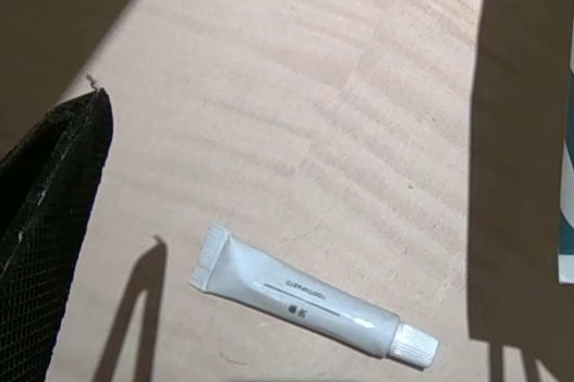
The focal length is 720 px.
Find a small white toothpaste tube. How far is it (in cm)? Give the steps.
Pixel: (314, 299)
Edge pixels: (201, 254), (427, 366)
Apparent size = sqrt((427 - 201)^2 + (366 - 254)^2) = 252 px
Real size ≈ 7.2 cm
Distance from the camera = focal length * real size / apparent size = 720 * 7.2 / 252 = 20.6 cm
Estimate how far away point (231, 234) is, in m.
0.213
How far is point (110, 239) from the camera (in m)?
0.214
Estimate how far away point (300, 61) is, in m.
0.237
